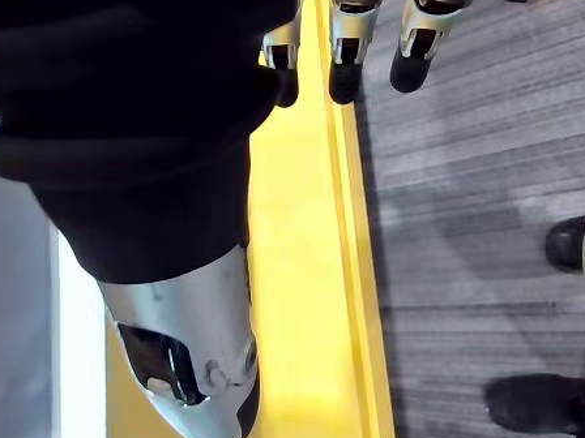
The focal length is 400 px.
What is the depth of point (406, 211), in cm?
62.1
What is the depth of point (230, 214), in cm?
7.8
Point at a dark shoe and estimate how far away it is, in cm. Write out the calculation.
Location: (566, 237)
Opposite edges: (562, 270), (568, 220)
Span in the image = sqrt((568 - 562)**2 + (270 - 220)**2) = 50 px
True span ~ 6.6 cm
Depth = focal length * true span / span in the image = 400 * 6.6 / 50 = 52.8 cm
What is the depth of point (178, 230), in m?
0.07
